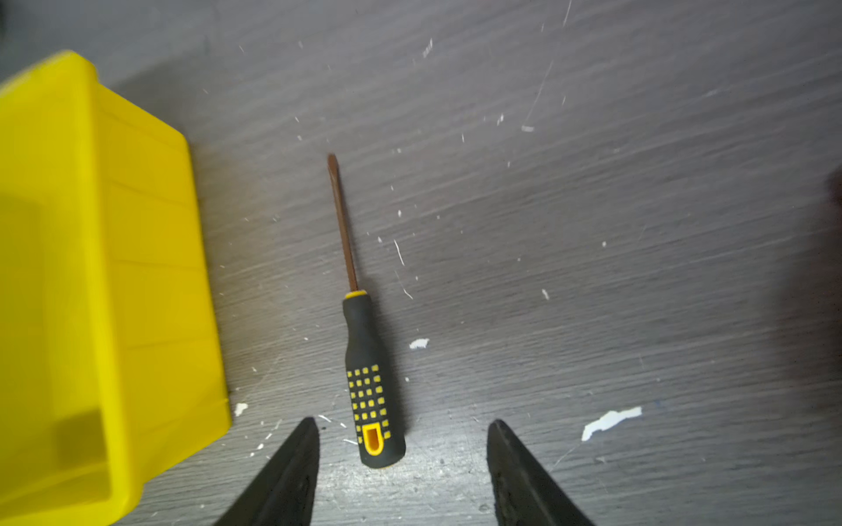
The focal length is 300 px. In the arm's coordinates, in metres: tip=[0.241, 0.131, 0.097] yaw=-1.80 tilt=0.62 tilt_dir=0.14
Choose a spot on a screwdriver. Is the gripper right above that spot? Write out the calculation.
Screwdriver: pixel (365, 364)
Where the gripper would land: (450, 368)
Gap right in the picture ≈ -0.047 m
Gap up in the picture ≈ 0.004 m
Picture right, in the arm's axes = (cos(yaw), sin(yaw)) = (cos(-1.80), sin(-1.80)) = (-0.227, -0.974)
Picture up, in the arm's axes = (-sin(yaw), cos(yaw)) = (0.974, -0.227)
Move = gap right · picture right + gap up · picture up = -0.047 · (-0.227, -0.974) + 0.004 · (0.974, -0.227) = (0.015, 0.045) m
New position = tip + move = (0.241, 0.131) + (0.015, 0.045) = (0.256, 0.176) m
Length of the move = √(0.015² + 0.045²) = 0.047 m
Lined up (within 0.02 m)? 0.047 ≥ 0.02, so no
